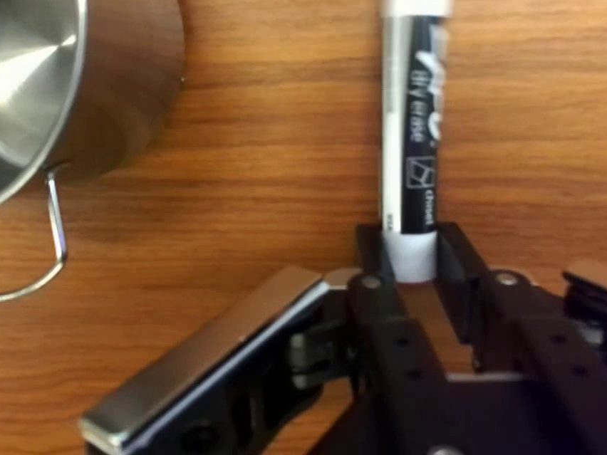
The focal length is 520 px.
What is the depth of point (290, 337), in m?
0.114
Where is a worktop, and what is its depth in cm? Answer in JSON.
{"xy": [266, 127], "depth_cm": 17.5}
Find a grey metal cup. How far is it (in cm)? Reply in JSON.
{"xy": [117, 63], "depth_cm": 12.4}
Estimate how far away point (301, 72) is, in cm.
17.1
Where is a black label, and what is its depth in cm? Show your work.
Position in the image: (422, 105)
Opposite edges: (416, 232), (430, 17)
Span in pixels = sqrt((430 - 416)^2 + (232 - 17)^2) = 215 px
Real span ≈ 6.3 cm
Distance = focal length * real span / span in pixels = 520 * 6.3 / 215 = 15.2 cm
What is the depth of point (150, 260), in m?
0.188
